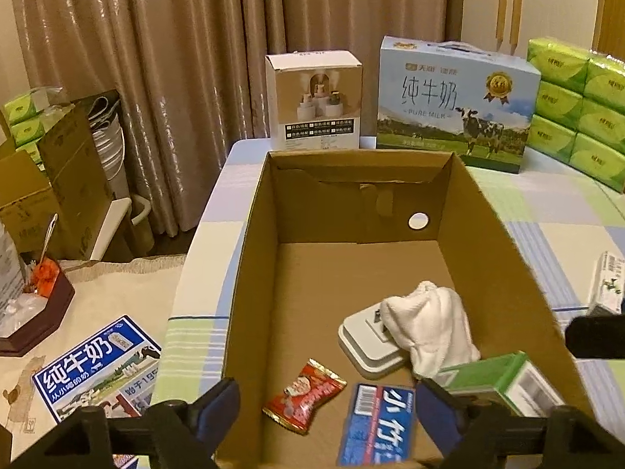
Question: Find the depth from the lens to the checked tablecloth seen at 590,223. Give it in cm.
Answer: Roughly 52.7 cm

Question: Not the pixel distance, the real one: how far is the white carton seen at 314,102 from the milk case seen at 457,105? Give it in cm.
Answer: Roughly 24.2 cm

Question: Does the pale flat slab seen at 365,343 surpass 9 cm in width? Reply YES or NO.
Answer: NO

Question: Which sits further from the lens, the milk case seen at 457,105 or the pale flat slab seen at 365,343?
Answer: The milk case

